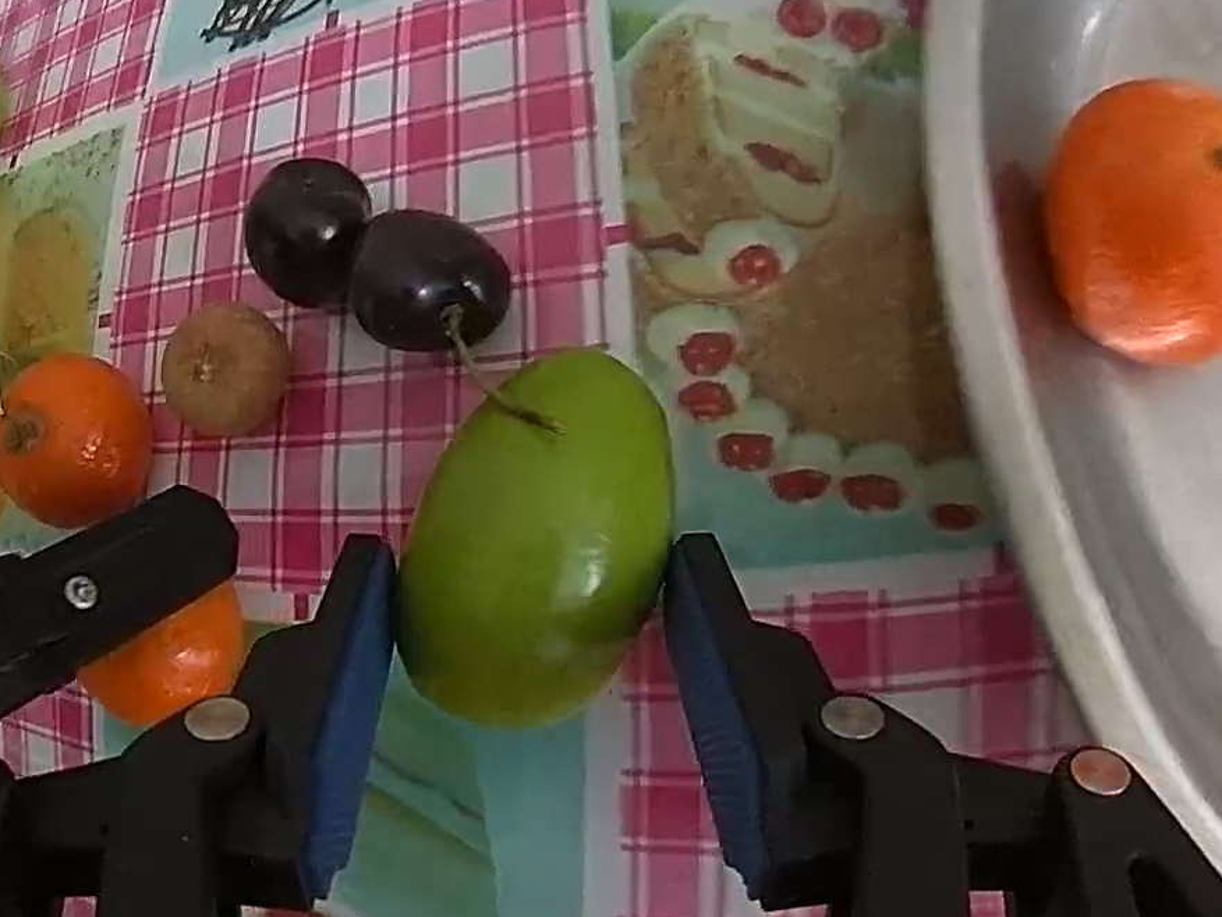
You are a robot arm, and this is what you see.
(1) Compared to 1.7 cm, is the green mango located at (541, 535) wider? True or false?
Solution: True.
(2) If you measured the green mango located at (541, 535) with a tape, what would you get along its longest side? Round it.
Solution: 6 cm.
